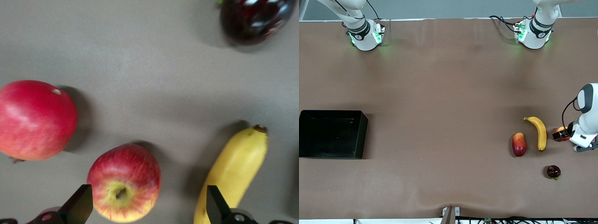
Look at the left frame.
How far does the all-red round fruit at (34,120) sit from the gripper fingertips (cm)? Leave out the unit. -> 11.7
